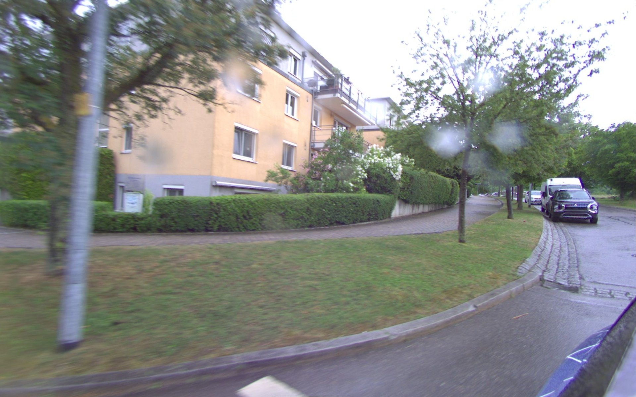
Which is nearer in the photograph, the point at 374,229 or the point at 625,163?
the point at 374,229

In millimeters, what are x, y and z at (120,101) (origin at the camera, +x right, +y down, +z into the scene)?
(-3528, -1650, 6012)

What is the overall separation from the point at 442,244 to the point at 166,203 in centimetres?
771

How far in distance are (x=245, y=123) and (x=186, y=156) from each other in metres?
2.85

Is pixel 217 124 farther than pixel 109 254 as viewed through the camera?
Yes

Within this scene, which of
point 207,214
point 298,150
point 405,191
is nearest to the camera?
point 207,214

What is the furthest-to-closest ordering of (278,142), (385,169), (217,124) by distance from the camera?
(278,142)
(385,169)
(217,124)

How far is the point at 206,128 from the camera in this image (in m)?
13.2

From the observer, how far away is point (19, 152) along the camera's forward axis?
3.13m

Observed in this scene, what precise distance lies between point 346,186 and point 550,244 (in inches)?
281

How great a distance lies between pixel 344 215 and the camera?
12112 mm

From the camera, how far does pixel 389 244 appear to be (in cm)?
693

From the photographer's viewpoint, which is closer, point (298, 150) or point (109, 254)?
point (109, 254)

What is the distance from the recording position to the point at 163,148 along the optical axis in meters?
14.4

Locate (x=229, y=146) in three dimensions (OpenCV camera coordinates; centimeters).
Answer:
(-353, -196, 1373)

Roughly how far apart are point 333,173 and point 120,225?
8.67 metres

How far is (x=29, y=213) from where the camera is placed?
34.0 feet

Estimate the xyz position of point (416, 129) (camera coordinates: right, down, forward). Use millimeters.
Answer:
(2353, -1443, 7535)

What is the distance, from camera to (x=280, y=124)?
16.9 metres

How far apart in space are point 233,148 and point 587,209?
17.0m

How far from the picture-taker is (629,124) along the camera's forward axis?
32142mm

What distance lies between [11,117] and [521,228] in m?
12.4

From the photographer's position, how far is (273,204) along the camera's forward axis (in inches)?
415
